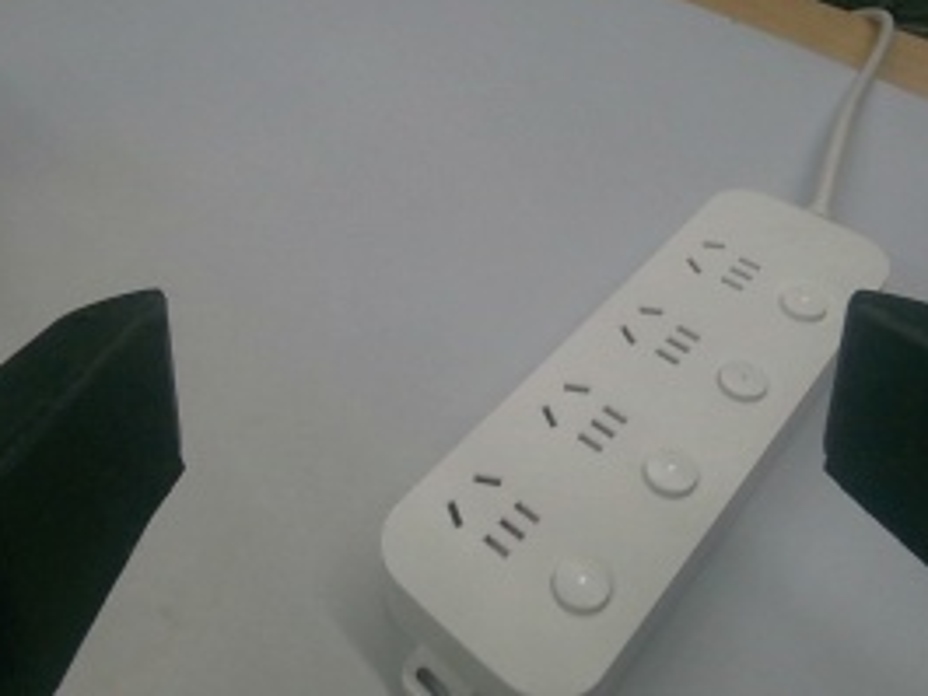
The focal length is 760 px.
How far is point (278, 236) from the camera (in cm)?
33.3
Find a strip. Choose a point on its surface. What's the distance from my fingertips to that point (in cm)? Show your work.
Where the fingertips would meet: at (475, 320), depth ~ 11.2 cm
Strip: at (628, 435), depth ~ 21.8 cm
Ahead = object depth - fingertip depth = 21.8 - 11.2 = 10.6 cm
Right of the fingertips ~ 5.2 cm
Down from the fingertips ~ 3.9 cm
Straight-line distance = sqrt(ahead**2 + right**2 + down**2) = sqrt(10.6**2 + 5.2**2 + 3.9**2) = 12.4 cm
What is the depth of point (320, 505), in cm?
24.3
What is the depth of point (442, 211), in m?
0.339
